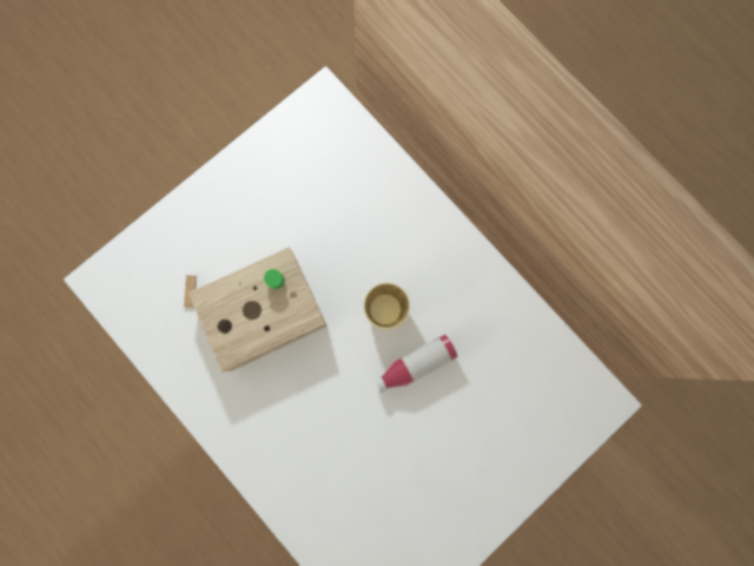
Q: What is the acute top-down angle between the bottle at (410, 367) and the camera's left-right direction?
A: roughly 28 degrees
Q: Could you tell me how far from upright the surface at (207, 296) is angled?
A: roughly 90 degrees
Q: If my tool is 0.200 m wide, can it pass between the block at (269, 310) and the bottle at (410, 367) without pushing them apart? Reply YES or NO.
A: NO
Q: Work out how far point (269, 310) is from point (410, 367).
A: roughly 0.275 m
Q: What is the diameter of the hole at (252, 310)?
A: roughly 0.036 m
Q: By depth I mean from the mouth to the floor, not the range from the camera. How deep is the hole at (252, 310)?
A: roughly 0.031 m
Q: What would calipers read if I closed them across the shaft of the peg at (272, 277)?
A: roughly 0.033 m
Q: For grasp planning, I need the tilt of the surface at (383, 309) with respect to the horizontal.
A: roughly 0 degrees
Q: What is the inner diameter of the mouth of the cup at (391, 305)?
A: roughly 0.080 m
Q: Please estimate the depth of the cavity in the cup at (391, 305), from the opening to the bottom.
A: roughly 0.072 m
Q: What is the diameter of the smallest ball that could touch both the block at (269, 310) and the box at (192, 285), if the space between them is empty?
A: roughly 0.008 m
